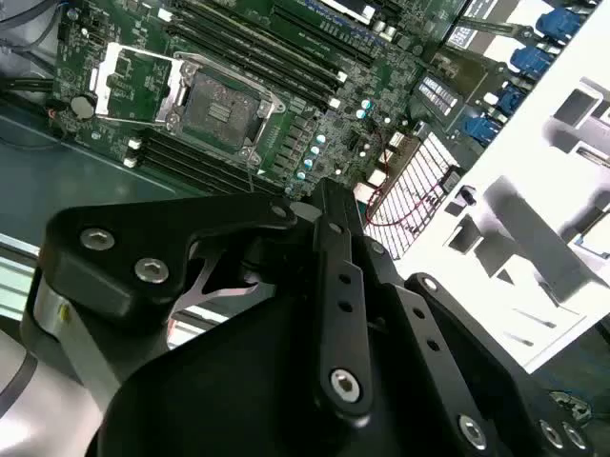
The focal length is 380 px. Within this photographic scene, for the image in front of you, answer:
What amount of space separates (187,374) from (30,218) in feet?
0.90

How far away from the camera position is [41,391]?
38.8 centimetres

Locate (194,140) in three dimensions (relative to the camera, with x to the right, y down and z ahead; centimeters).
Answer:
(-10.2, -7.9, 35.2)

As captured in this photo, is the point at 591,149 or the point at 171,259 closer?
the point at 171,259

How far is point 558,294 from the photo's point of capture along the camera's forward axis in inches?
11.37

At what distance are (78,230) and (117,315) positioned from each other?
2.0cm

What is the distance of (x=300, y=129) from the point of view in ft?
1.12

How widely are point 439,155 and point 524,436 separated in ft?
0.72

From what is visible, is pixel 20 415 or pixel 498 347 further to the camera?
pixel 20 415

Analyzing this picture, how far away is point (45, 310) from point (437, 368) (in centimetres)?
8.3

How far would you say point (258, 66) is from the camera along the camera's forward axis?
0.32 meters

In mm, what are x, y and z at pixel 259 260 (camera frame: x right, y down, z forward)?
(-13, 10, 114)

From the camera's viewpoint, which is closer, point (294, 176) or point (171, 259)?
point (171, 259)

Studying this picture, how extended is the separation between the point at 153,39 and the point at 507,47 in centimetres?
29.1

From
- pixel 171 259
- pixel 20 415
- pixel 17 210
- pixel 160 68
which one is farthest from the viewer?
pixel 20 415

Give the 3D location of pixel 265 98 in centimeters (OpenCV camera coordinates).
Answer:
(-3.4, -11.1, 33.0)

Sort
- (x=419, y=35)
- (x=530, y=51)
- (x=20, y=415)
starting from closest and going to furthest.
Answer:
(x=530, y=51), (x=419, y=35), (x=20, y=415)

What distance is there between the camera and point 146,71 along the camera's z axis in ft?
1.06

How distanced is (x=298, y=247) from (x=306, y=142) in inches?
9.81

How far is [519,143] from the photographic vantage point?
191 mm

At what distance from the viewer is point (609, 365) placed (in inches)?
68.07

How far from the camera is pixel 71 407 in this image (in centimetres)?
39.3

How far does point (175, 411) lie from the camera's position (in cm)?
5.8
